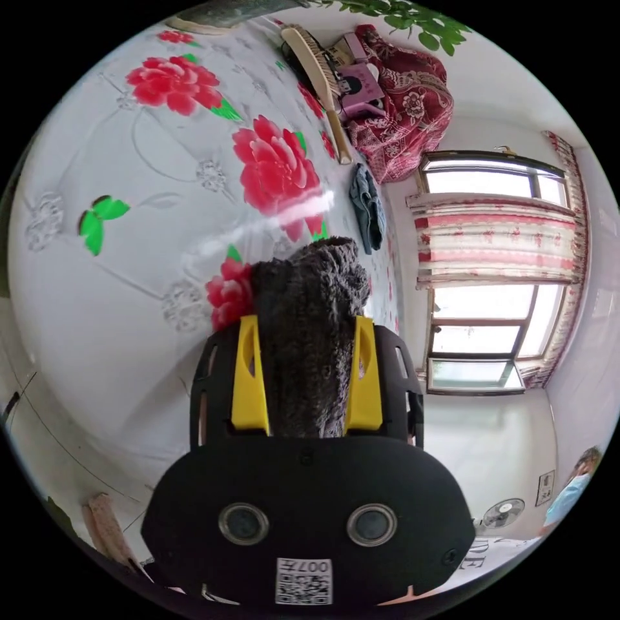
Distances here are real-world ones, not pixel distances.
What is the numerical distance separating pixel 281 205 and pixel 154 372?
0.189 meters

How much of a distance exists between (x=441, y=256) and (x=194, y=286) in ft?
5.490

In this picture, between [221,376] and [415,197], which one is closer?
[221,376]

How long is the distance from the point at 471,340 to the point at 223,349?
8.233 ft

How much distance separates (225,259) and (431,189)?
173.7cm

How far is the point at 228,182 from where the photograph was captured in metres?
0.115

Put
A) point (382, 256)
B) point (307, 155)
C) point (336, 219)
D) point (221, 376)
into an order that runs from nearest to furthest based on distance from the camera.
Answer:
1. point (221, 376)
2. point (307, 155)
3. point (336, 219)
4. point (382, 256)

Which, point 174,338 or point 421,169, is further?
point 421,169

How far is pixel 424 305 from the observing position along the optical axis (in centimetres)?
151.7

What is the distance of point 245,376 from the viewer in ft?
0.253

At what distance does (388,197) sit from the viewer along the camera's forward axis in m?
1.193

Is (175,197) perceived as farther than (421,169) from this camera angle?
No

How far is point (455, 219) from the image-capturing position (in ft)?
3.372

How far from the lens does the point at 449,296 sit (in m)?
1.552

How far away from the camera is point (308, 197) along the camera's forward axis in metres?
0.222

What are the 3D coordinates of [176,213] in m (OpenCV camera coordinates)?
(-0.083, -0.063, 0.083)

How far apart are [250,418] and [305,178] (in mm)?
276

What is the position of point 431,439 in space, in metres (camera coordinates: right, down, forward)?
(1.248, 1.290, 1.368)

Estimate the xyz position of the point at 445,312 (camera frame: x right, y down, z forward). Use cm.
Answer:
(144.6, -3.2, 165.4)

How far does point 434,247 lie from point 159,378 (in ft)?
5.515

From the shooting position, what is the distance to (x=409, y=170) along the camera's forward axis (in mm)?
939

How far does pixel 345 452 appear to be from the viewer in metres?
0.047

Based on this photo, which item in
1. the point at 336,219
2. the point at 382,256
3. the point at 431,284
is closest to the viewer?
the point at 336,219
